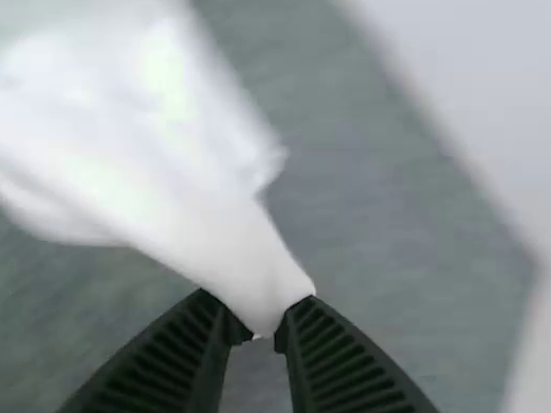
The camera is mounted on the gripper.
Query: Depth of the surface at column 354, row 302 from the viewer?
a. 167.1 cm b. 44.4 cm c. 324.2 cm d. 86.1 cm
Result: b
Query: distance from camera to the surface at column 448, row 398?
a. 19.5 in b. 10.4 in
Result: a
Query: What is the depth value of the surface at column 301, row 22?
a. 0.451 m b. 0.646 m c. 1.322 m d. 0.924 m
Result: a
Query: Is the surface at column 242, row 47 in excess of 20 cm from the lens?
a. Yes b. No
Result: a
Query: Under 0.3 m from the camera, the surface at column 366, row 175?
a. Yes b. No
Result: b
